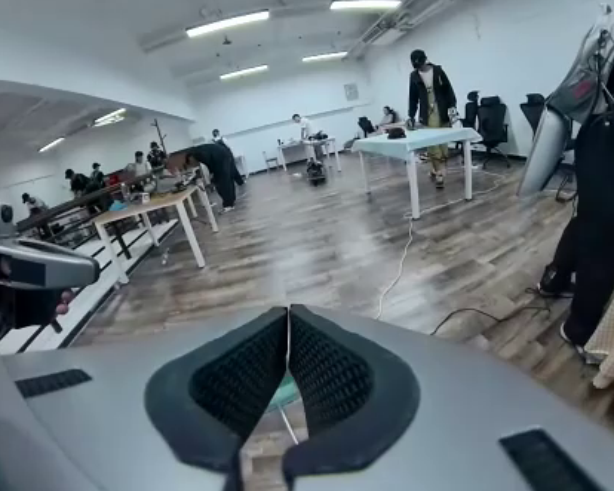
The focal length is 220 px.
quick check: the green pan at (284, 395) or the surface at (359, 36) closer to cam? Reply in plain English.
It looks like the green pan at (284, 395) is nearer.
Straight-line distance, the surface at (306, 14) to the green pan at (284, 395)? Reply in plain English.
roughly 5.39 m
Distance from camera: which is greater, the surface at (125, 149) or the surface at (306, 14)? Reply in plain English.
The surface at (125, 149) lies farther out.
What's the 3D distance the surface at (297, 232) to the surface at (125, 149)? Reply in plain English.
Approximately 5.91 m.
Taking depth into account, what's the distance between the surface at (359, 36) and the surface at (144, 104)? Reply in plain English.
Close to 5.76 m.
